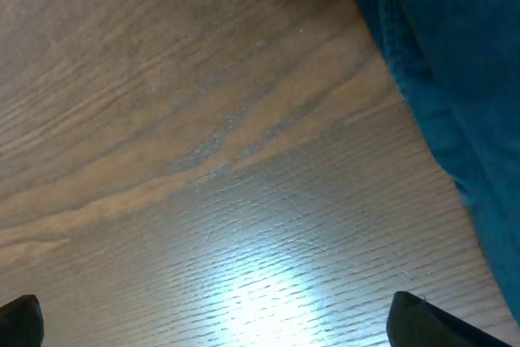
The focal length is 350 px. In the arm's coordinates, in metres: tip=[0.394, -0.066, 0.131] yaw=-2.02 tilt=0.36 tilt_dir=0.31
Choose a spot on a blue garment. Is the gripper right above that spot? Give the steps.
Blue garment: at (471, 52)
Spot straight below the gripper: (268, 212)
Gap right in the picture: about 0.098 m
Gap up in the picture: about 0.091 m
Picture right, in the arm's axes = (cos(yaw), sin(yaw)) = (cos(-2.02), sin(-2.02)) = (-0.434, -0.901)
Picture up, in the arm's axes = (-sin(yaw), cos(yaw)) = (0.901, -0.434)
Move = gap right * picture right + gap up * picture up = 0.098 * (-0.434, -0.901) + 0.091 * (0.901, -0.434) = (0.039, -0.128) m
Target = tip + move = (0.394, -0.066) + (0.039, -0.128) = (0.433, -0.194) m
Length of the move = sqrt(0.039^2 + (-0.128)^2) = 0.134 m
Lined up (within 0.02 m)? 0.134 >= 0.02, so no
